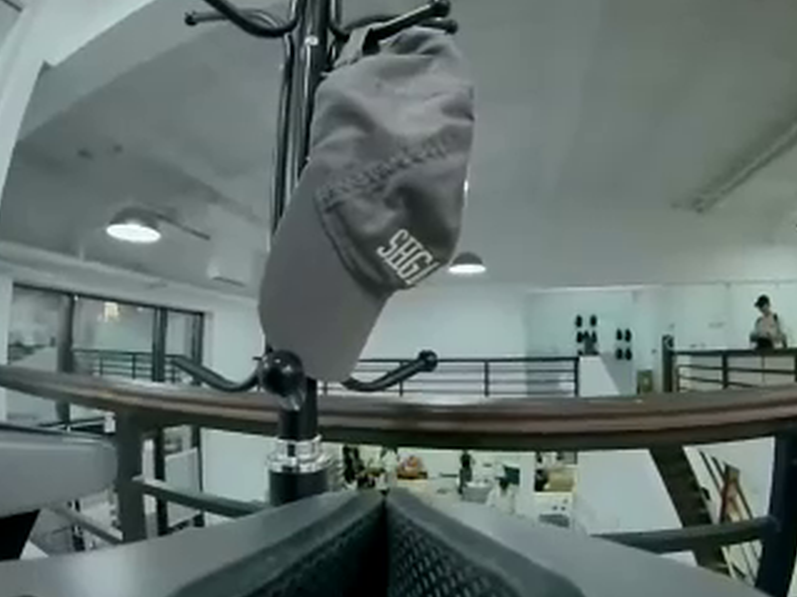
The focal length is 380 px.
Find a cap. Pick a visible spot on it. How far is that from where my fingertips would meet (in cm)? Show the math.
Where the fingertips would meet: pixel (360, 483), depth ≈ 10.7 cm
Cap: pixel (368, 226), depth ≈ 23.7 cm
Ahead = object depth - fingertip depth = 23.7 - 10.7 = 13.0 cm
Right of the fingertips ≈ -0.3 cm
Down from the fingertips ≈ -10.4 cm
Straight-line distance = sqrt(ahead^2 + right^2 + down^2) = sqrt(13.0^2 + (-0.3)^2 + (-10.4)^2) = 16.7 cm
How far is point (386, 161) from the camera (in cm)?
22.3
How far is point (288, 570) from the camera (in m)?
0.064
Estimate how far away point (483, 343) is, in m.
5.852
